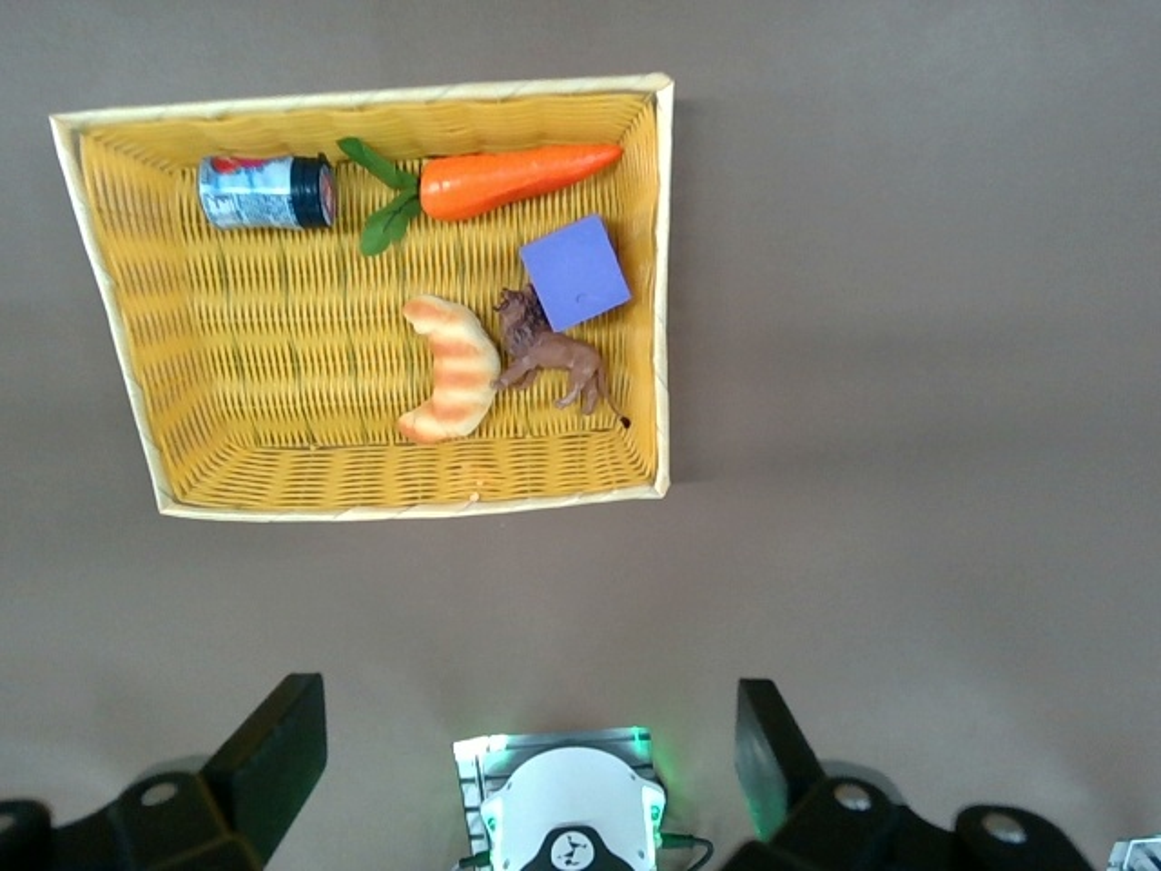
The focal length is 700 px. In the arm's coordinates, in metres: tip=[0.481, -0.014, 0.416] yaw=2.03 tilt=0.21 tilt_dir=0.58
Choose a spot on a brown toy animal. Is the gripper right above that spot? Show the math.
Brown toy animal: at (537, 349)
Spot straight below the gripper: (550, 356)
Error right in the picture ≈ -0.009 m
Error up in the picture ≈ 0.006 m
Picture right, in the arm's axes = (cos(yaw), sin(yaw)) = (cos(2.03), sin(2.03)) = (-0.443, 0.896)
Picture up, in the arm's axes = (-sin(yaw), cos(yaw)) = (-0.896, -0.443)
Move = error right × picture right + error up × picture up = -0.009 × (-0.443, 0.896) + 0.006 × (-0.896, -0.443) = (-0.001, -0.011) m
Goal = tip + move = (0.481, -0.014) + (-0.001, -0.011) = (0.480, -0.025) m
Distance to move = √((-0.001)² + (-0.011)²) = 0.011 m
Lined up (within 0.02 m)? 0.011 < 0.02, so yes
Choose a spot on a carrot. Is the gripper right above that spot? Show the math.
Carrot: at (458, 189)
Spot straight below the gripper: (550, 356)
Error right in the picture ≈ -0.060 m
Error up in the picture ≈ 0.119 m
Picture right, in the arm's axes = (cos(yaw), sin(yaw)) = (cos(2.03), sin(2.03)) = (-0.443, 0.896)
Picture up, in the arm's axes = (-sin(yaw), cos(yaw)) = (-0.896, -0.443)
Move = error right × picture right + error up × picture up = -0.060 × (-0.443, 0.896) + 0.119 × (-0.896, -0.443) = (-0.080, -0.106) m
Goal = tip + move = (0.481, -0.014) + (-0.080, -0.106) = (0.401, -0.120) m
Distance to move = √((-0.080)² + (-0.106)²) = 0.133 m
Lined up (within 0.02 m)? 0.133 ≥ 0.02, so no
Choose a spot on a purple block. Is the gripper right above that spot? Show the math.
Purple block: at (574, 267)
Spot straight below the gripper: (550, 356)
Error right in the picture ≈ 0.018 m
Error up in the picture ≈ 0.067 m
Picture right, in the arm's axes = (cos(yaw), sin(yaw)) = (cos(2.03), sin(2.03)) = (-0.443, 0.896)
Picture up, in the arm's axes = (-sin(yaw), cos(yaw)) = (-0.896, -0.443)
Move = error right × picture right + error up × picture up = 0.018 × (-0.443, 0.896) + 0.067 × (-0.896, -0.443) = (-0.068, -0.014) m
Goal = tip + move = (0.481, -0.014) + (-0.068, -0.014) = (0.413, -0.028) m
Distance to move = √((-0.068)² + (-0.014)²) = 0.069 m
Lined up (within 0.02 m)? 0.069 ≥ 0.02, so no
